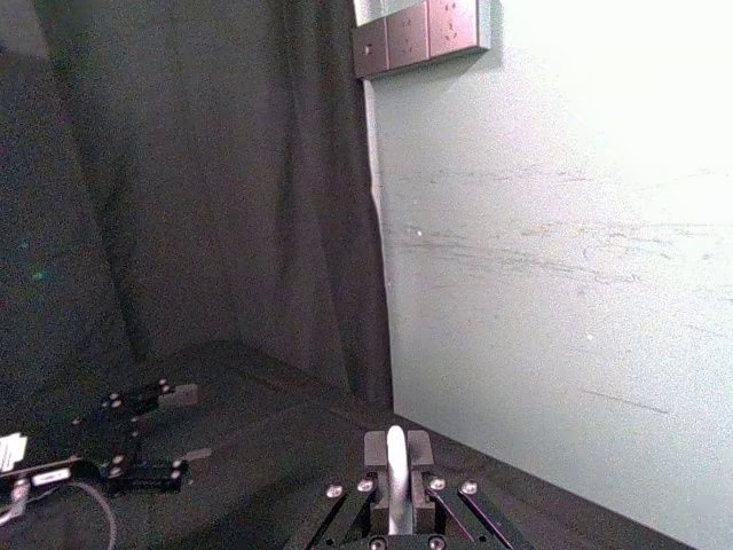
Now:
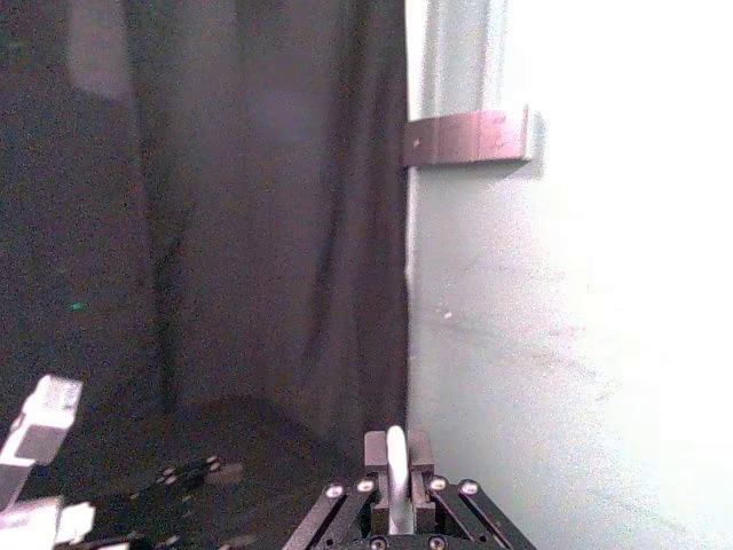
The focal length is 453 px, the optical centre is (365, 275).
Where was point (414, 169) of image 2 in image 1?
[367, 79]
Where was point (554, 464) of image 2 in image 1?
[538, 368]
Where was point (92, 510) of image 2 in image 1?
[25, 439]
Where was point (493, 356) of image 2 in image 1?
[468, 269]
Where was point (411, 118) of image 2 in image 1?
[359, 22]
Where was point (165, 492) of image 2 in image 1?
[110, 415]
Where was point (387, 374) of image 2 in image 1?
[363, 302]
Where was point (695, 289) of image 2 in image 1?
[669, 161]
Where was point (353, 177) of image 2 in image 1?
[303, 95]
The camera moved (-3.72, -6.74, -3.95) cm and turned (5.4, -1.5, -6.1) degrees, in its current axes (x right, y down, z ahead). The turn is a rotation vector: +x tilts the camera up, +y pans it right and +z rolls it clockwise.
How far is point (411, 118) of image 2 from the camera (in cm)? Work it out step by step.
In image 1: (359, 22)
Lens distortion: small
With the camera's turn undone = (359, 22) rotated by (-5.4, 1.5, 6.1) degrees = (394, 76)
Shift in y = 76 - 118 = -42 px
Pixels from centre = 76 - 275 = -199 px
Depth = (focal length * move down - pixels from centre * move ahead) / shift = (453 * (-6.74) - (-199) * (-3.95)) / (-42) = (-3053.22 - 786.05) / (-42) = -3839.27 / (-42) = 91.4 cm
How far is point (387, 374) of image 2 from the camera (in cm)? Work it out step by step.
In image 1: (363, 302)
Lens distortion: small
With the camera's turn undone = (363, 302) rotated by (-5.4, 1.5, 6.1) degrees = (370, 345)
Shift in y = 345 - 374 = -29 px
Pixels from centre = 345 - 275 = 70 px
Depth = (focal length * move down - pixels from centre * move ahead) / shift = (453 * (-6.74) - 70 * (-3.95)) / (-29) = (-3053.22 - (-276.5)) / (-29) = -2776.72 / (-29) = 95.7 cm
